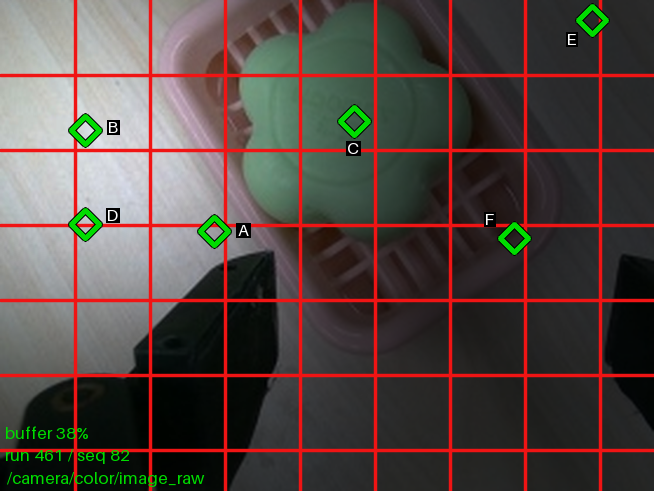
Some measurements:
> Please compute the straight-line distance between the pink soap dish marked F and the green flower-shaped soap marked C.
Somewhere around 5.6 cm.
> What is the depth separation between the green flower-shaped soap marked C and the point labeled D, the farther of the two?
Estimated 7.3 cm.
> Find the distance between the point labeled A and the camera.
It's roughly 19.4 cm from the lens.
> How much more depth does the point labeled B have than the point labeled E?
The point labeled B sits 3.7 cm further back.
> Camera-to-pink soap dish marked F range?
Depth: 14.2 cm.
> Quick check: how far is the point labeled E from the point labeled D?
They're about 20.0 cm apart.
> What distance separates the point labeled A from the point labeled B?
roughly 6.5 cm
